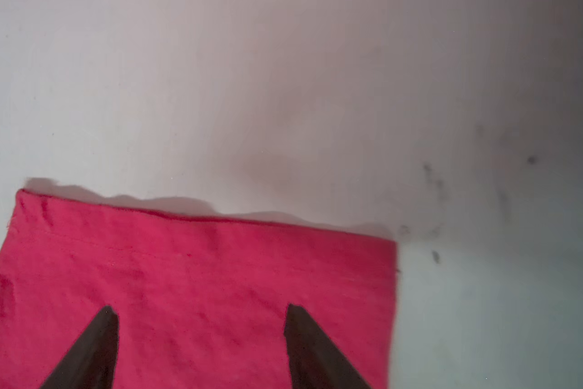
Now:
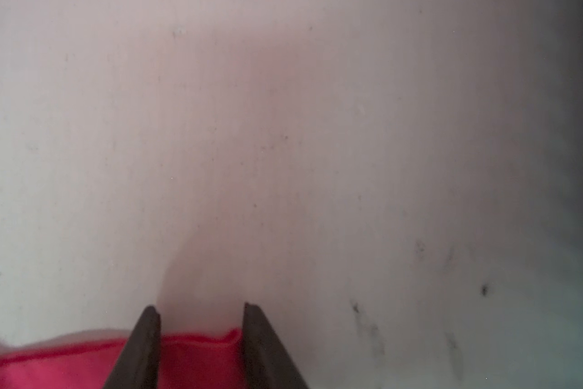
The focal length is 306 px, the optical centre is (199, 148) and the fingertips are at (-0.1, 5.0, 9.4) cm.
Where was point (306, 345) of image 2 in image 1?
[388, 192]
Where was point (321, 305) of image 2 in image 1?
[401, 165]
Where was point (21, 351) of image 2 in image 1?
[227, 217]
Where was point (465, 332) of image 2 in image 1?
[513, 189]
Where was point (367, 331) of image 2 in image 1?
[435, 184]
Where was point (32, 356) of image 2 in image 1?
[236, 221]
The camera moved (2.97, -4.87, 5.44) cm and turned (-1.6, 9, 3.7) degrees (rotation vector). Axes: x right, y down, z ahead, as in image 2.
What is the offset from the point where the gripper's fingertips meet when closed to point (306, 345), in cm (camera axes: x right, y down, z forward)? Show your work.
In image 1: (388, 192)
Lens distortion: small
Without the rotation = (388, 192) rotated by (1.6, -9, -3.7) degrees = (329, 170)
Disparity in y = 170 - 345 = -175 px
Pixels from centre = 170 - 148 = 22 px
Depth = (focal length × move down - pixels from centre × move ahead) / disparity = (306 × (-4.87) - 22 × 5.44) / (-175) = (-1490.22 - 119.68) / (-175) = -1609.9 / (-175) = 9.2 cm
Right of the camera ≈ 3.2 cm
Down from the camera ≈ 5.5 cm
From the fingertips = (right, down, depth) - fingertips = (3.2, 5.5, 9.2) - (-0.1, 5.0, 9.4) = (3.3, 0.5, -0.2) cm
If I closed now, would that point be between the fingertips? maybe
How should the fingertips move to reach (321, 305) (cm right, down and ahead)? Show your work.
In image 1: (401, 165)
Lens distortion: small
Without the rotation = (401, 165) rotated by (1.6, -9, -3.7) degrees = (338, 145)
Disparity in y = 145 - 305 = -160 px
Pixels from centre = 145 - 148 = -3 px
Depth = (focal length × move down - pixels from centre × move ahead) / disparity = (306 × (-4.87) - (-3) × 5.44) / (-160) = (-1490.22 - (-16.32)) / (-160) = -1473.9 / (-160) = 9.2 cm
Right of the camera ≈ 3.7 cm
Down from the camera ≈ 4.4 cm
From the fingertips = (right, down, depth) - fingertips = (3.7, 4.4, 9.2) - (-0.1, 5.0, 9.4) = (3.8, -0.6, -0.2) cm
If I closed now, would that point be between the fingertips? maybe
